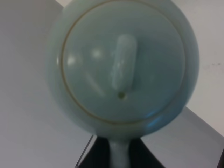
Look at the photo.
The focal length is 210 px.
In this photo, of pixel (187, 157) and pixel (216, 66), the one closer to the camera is pixel (216, 66).
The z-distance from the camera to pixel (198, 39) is 0.221 metres.
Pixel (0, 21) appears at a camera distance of 0.292 metres.
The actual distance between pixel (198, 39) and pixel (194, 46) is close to 0.008 metres.
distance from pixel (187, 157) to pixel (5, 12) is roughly 0.393 metres
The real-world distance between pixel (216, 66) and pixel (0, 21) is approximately 0.285 metres.
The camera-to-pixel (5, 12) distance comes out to 0.291 metres.
